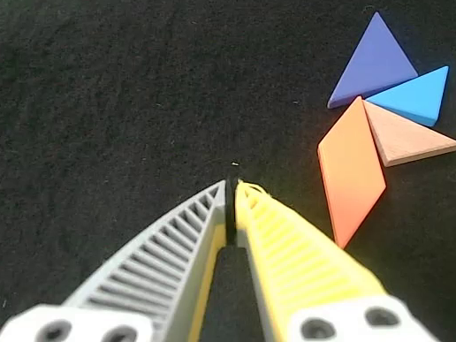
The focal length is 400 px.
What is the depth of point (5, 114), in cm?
21.5
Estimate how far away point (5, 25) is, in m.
0.247
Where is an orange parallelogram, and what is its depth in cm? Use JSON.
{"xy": [352, 170], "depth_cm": 17.2}
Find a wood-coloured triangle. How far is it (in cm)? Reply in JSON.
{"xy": [404, 139], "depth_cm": 17.9}
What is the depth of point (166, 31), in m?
0.234
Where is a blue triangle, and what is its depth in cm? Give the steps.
Position in the image: (414, 95)
Edge pixels: (406, 81), (424, 125)
Span in pixels = sqrt((424 - 406)^2 + (125 - 81)^2) = 48 px
Actual span: about 2.3 cm
Depth = focal length * actual span / span in pixels = 400 * 2.3 / 48 = 19.2 cm
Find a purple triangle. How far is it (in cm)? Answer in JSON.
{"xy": [375, 60], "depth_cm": 20.2}
